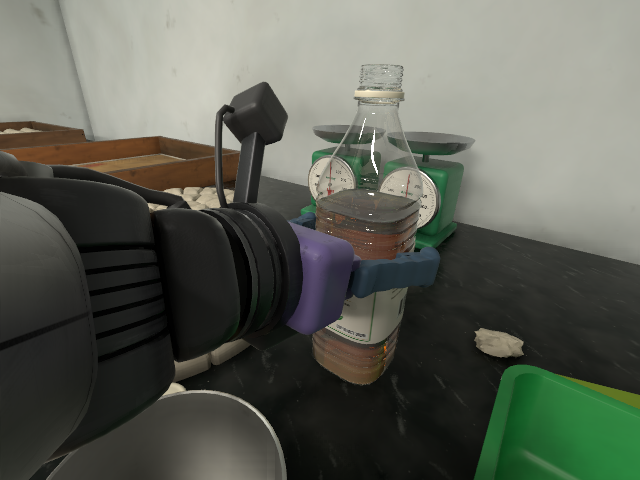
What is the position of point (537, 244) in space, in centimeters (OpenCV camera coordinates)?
(42.1, 0.9, 61.2)

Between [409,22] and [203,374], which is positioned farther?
[409,22]

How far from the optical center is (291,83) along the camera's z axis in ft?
2.979

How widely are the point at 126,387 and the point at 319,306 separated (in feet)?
0.279

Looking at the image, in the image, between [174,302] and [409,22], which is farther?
[409,22]

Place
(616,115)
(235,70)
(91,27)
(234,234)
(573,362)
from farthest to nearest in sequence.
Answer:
1. (91,27)
2. (235,70)
3. (616,115)
4. (573,362)
5. (234,234)

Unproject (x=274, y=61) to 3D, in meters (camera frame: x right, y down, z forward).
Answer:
(-0.132, -0.518, 0.919)

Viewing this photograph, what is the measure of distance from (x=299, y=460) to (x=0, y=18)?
220.3cm

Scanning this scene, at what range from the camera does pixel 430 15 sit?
0.651 metres

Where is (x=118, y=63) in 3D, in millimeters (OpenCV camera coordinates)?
(-909, -796, 1427)

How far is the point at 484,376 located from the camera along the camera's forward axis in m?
0.319

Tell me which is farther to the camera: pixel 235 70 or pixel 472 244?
pixel 235 70

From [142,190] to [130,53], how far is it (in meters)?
1.614

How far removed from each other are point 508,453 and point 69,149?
1.304 meters

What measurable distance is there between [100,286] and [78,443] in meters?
0.037

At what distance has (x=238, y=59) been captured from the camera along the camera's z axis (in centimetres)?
99.8

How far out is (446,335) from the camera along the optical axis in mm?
372

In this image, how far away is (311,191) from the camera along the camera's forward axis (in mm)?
696

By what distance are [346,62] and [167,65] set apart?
32.15 inches

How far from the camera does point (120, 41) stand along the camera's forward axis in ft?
4.463

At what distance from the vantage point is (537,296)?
45.1 centimetres

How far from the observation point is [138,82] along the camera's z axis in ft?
4.528

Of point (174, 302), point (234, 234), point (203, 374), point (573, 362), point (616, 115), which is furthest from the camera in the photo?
point (616, 115)
